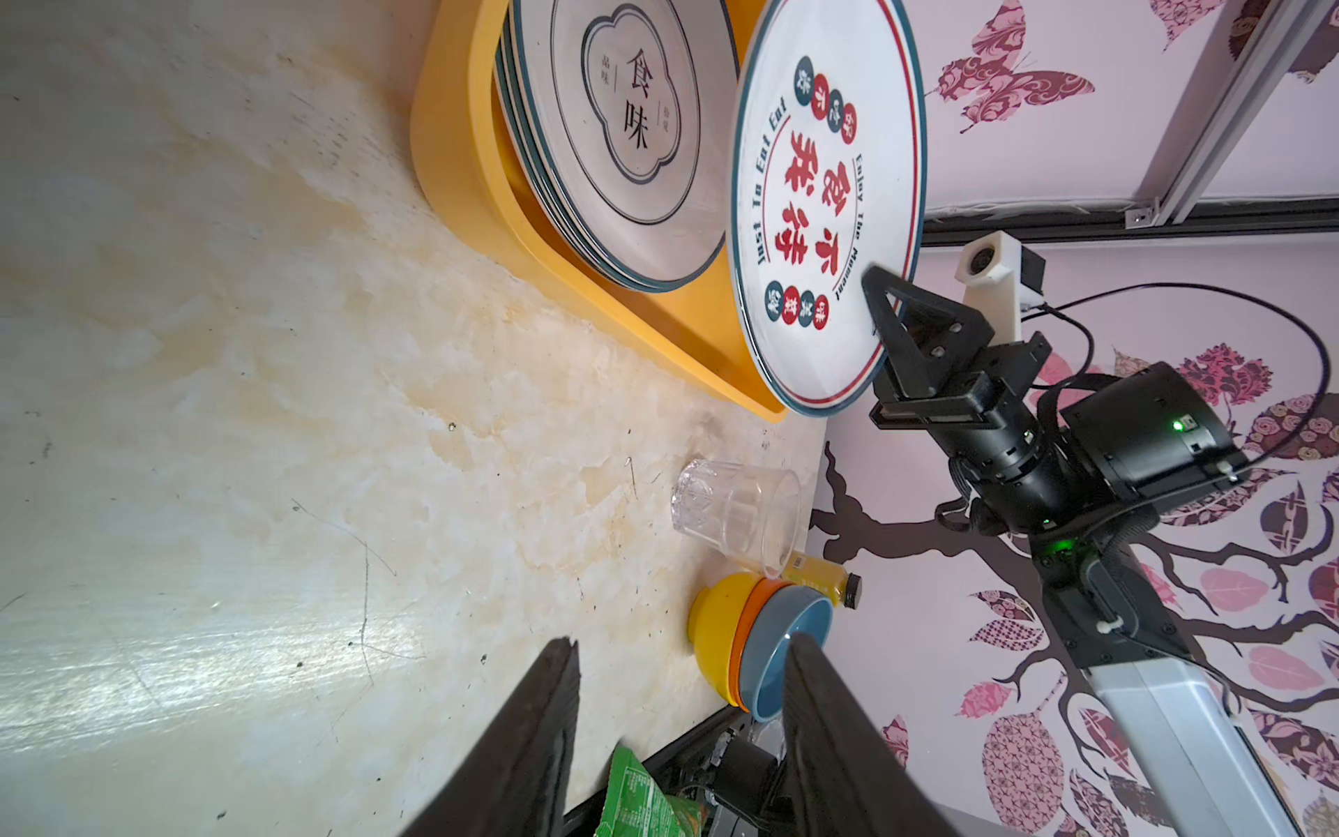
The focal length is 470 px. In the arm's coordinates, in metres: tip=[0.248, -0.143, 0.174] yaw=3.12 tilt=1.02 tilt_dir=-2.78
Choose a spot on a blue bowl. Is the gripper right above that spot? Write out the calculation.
Blue bowl: at (797, 612)
Spot straight below the gripper: (317, 502)
Error right in the image ≈ 0.295 m
Error up in the image ≈ -0.161 m
Image right, in the arm's axes = (cos(yaw), sin(yaw)) = (cos(3.12), sin(3.12)) = (-1.000, 0.022)
Image up, in the arm's axes = (-sin(yaw), cos(yaw)) = (-0.022, -1.000)
Move = error right * image right + error up * image up = 0.295 * (-1.000, 0.022) + (-0.161) * (-0.022, -1.000) = (-0.291, 0.167) m
New position = tip + move = (0.248, -0.143) + (-0.291, 0.167) = (-0.043, 0.024) m
Distance to move = sqrt((-0.291)^2 + 0.167^2) = 0.336 m
Lined up (within 0.02 m)? 0.336 >= 0.02, so no
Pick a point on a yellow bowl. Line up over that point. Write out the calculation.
Yellow bowl: at (718, 605)
Spot straight below the gripper: (317, 502)
Error right in the image ≈ 0.284 m
Error up in the image ≈ -0.173 m
Image right, in the arm's axes = (cos(yaw), sin(yaw)) = (cos(3.12), sin(3.12)) = (-1.000, 0.022)
Image up, in the arm's axes = (-sin(yaw), cos(yaw)) = (-0.022, -1.000)
Move = error right * image right + error up * image up = 0.284 * (-1.000, 0.022) + (-0.173) * (-0.022, -1.000) = (-0.280, 0.179) m
New position = tip + move = (0.248, -0.143) + (-0.280, 0.179) = (-0.032, 0.036) m
Distance to move = sqrt((-0.280)^2 + 0.179^2) = 0.332 m
Lined up before moving (within 0.02 m)? 0.332 >= 0.02, so no
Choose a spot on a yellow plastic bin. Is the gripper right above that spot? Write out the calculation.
Yellow plastic bin: at (513, 234)
Spot straight below the gripper: (317, 502)
Error right in the image ≈ 0.039 m
Error up in the image ≈ 0.093 m
Image right, in the arm's axes = (cos(yaw), sin(yaw)) = (cos(3.12), sin(3.12)) = (-1.000, 0.022)
Image up, in the arm's axes = (-sin(yaw), cos(yaw)) = (-0.022, -1.000)
Move = error right * image right + error up * image up = 0.039 * (-1.000, 0.022) + 0.093 * (-0.022, -1.000) = (-0.041, -0.092) m
New position = tip + move = (0.248, -0.143) + (-0.041, -0.092) = (0.207, -0.235) m
Distance to move = sqrt((-0.041)^2 + (-0.092)^2) = 0.101 m
Lined up (within 0.02 m)? 0.101 >= 0.02, so no
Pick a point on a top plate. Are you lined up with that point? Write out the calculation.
Top plate: at (830, 123)
Spot straight below the gripper: (317, 502)
Error right in the image ≈ 0.186 m
Error up in the image ≈ 0.159 m
Image right, in the arm's axes = (cos(yaw), sin(yaw)) = (cos(3.12), sin(3.12)) = (-1.000, 0.022)
Image up, in the arm's axes = (-sin(yaw), cos(yaw)) = (-0.022, -1.000)
Move = error right * image right + error up * image up = 0.186 * (-1.000, 0.022) + 0.159 * (-0.022, -1.000) = (-0.189, -0.155) m
New position = tip + move = (0.248, -0.143) + (-0.189, -0.155) = (0.059, -0.298) m
Distance to move = sqrt((-0.189)^2 + (-0.155)^2) = 0.244 m
Lined up (within 0.02 m)? 0.244 >= 0.02, so no
